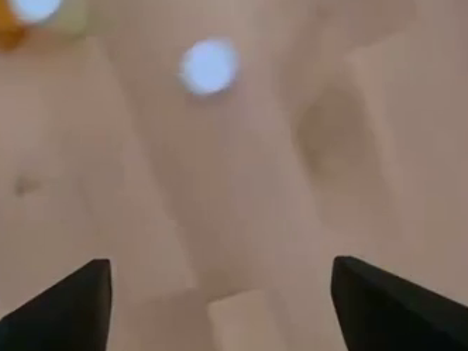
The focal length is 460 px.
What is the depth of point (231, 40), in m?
0.29
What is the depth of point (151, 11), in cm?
28.8
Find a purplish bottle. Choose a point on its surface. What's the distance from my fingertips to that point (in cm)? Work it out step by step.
Where the fingertips would meet: pixel (224, 279), depth ≈ 10.9 cm
Purplish bottle: pixel (209, 65), depth ≈ 23.1 cm
Ahead = object depth - fingertip depth = 23.1 - 10.9 = 12.2 cm
Right of the fingertips ≈ 0.4 cm
Down from the fingertips ≈ -8.8 cm
Total distance = √(ahead² + right² + down²) = √(12.2² + 0.4² + (-8.8)²) = 15.0 cm
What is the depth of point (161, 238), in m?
0.31
